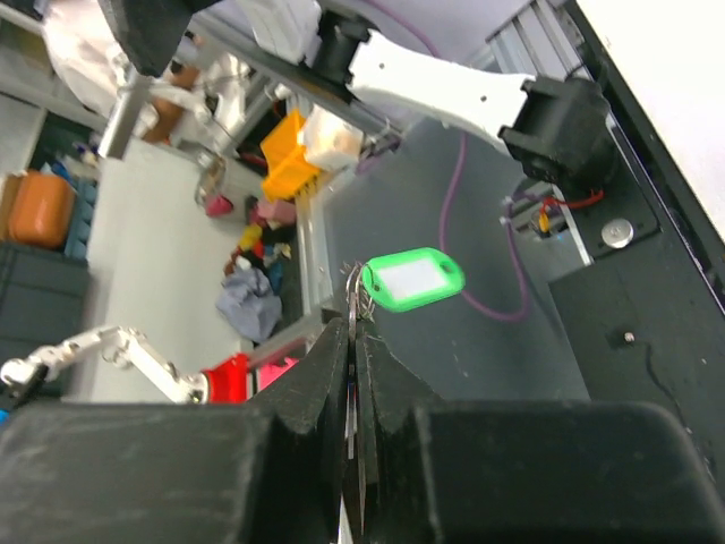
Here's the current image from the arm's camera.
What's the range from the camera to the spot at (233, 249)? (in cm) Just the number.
266.6
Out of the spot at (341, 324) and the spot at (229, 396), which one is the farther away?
spot at (229, 396)
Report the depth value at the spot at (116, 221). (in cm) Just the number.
228.7
